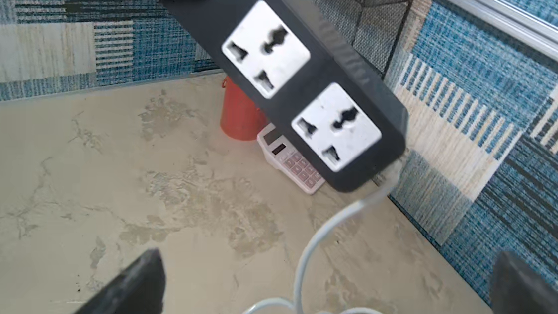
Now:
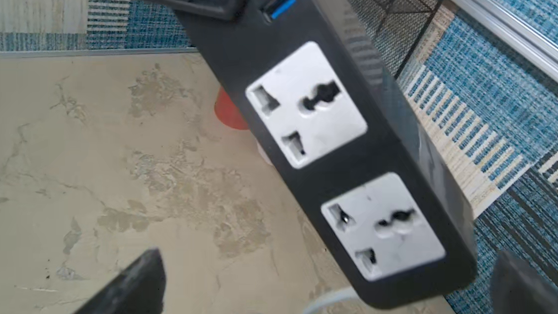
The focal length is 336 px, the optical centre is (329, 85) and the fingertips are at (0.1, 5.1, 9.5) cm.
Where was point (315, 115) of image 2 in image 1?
[273, 54]
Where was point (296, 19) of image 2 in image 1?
out of view
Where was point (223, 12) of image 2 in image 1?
out of view
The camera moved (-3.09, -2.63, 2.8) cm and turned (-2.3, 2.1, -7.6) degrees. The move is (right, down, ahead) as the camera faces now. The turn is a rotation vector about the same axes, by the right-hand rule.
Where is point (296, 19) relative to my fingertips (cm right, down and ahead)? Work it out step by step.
In image 1: out of view, so can't triangulate
Depth ≈ 11.8 cm
Right of the camera ≈ -1.1 cm
Down from the camera ≈ -2.1 cm
Offset = (right, down, depth) - fingertips = (-1.1, -2.1, 11.8) - (0.1, 5.1, 9.5) = (-1.2, -7.2, 2.3) cm
Is that point where the fingertips would close? no
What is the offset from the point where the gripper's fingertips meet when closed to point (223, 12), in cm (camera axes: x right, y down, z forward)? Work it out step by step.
In image 1: out of view, so can't triangulate
Depth ≈ 12.2 cm
Right of the camera ≈ -3.8 cm
Down from the camera ≈ -2.5 cm
Offset = (right, down, depth) - fingertips = (-3.8, -2.5, 12.2) - (0.1, 5.1, 9.5) = (-3.9, -7.6, 2.7) cm
Is that point where the fingertips would close? no
